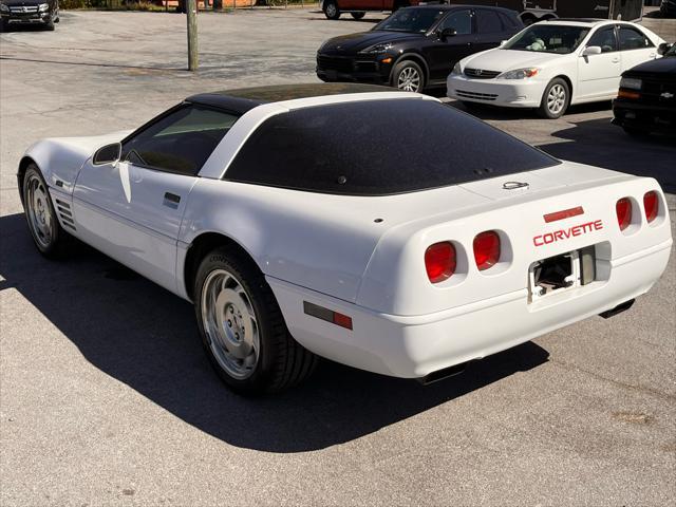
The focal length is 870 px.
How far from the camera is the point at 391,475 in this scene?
351 cm

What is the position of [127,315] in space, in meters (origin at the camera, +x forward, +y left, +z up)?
(5.23, 1.27, -0.37)

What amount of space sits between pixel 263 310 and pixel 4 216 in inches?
174

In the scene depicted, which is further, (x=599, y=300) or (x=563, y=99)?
(x=563, y=99)

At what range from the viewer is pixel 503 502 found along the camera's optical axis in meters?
3.33

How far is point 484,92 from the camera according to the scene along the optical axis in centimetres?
1283

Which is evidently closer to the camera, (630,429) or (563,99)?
(630,429)

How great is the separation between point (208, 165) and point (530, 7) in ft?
72.4

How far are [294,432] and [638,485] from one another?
57.4 inches

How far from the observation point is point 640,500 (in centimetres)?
334

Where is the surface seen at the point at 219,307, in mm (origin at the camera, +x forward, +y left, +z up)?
(4258, 584, -267)

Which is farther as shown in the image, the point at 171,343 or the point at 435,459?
the point at 171,343

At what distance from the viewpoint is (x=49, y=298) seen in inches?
217

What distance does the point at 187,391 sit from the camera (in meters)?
4.27

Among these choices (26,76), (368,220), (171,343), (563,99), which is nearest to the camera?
(368,220)

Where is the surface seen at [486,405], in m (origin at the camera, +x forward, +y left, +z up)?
(4.10, -0.70, -0.72)

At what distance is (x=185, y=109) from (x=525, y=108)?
30.1 ft

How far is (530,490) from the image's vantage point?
3.40 meters

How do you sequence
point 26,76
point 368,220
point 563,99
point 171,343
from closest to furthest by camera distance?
point 368,220
point 171,343
point 563,99
point 26,76

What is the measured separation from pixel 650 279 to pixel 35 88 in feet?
46.0

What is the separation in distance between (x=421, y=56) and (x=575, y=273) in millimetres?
11417

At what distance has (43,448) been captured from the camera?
12.2 ft

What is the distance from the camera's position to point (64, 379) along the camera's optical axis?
4367 millimetres
